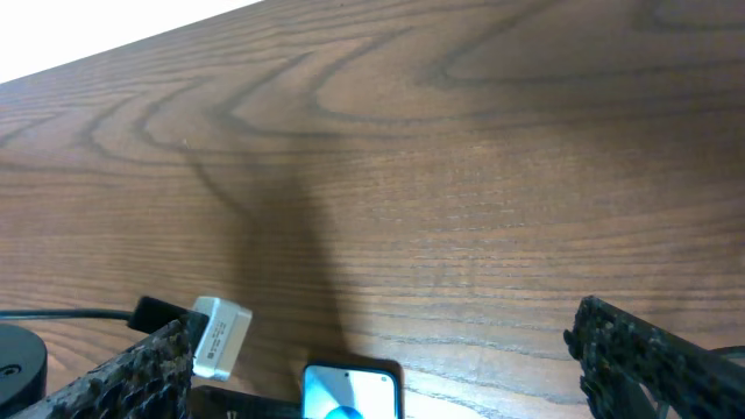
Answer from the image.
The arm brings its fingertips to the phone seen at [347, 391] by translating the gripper 16 mm to the left, 162 mm down and 120 mm forward.
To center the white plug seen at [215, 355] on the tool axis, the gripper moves 87 mm to the left and 92 mm down.
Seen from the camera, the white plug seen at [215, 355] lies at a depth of 211 mm.
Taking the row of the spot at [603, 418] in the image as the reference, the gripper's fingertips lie above it.
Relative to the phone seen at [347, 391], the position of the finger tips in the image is higher.
